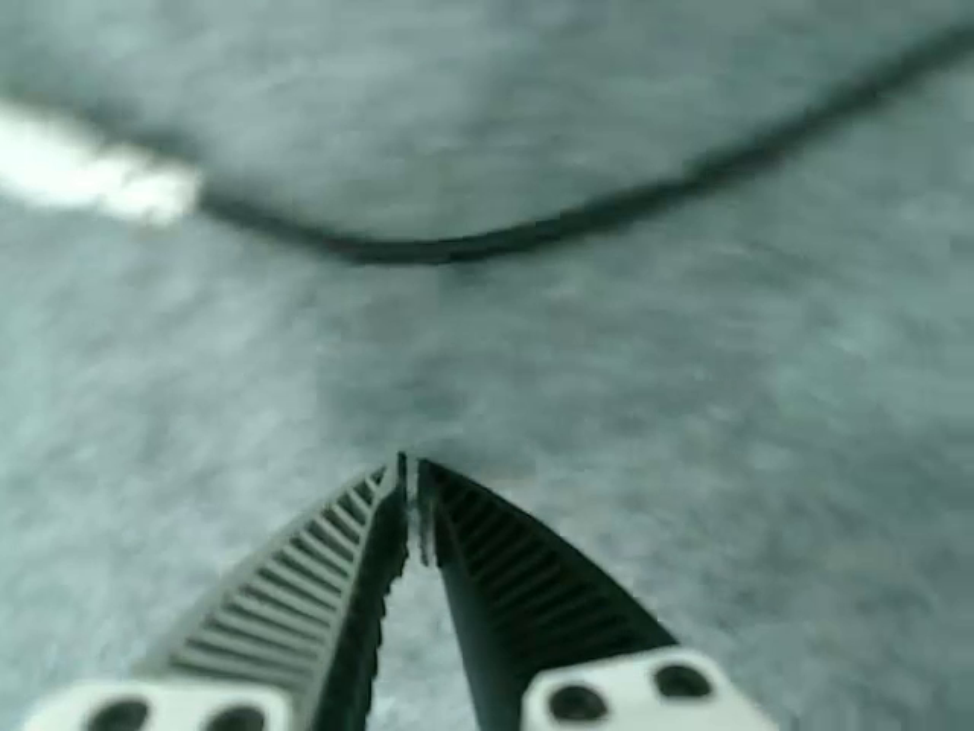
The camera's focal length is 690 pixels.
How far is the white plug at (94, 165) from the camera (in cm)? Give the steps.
True span ≈ 1.4 cm
Edge pixels: (83, 208), (103, 136)
Span in pixels = sqrt((103 - 83)^2 + (208 - 136)^2) = 75 px
Depth = focal length * true span / span in pixels = 690 * 1.4 / 75 = 12.9 cm
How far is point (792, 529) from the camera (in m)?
0.137
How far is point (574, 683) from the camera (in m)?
0.074
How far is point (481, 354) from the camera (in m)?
0.135
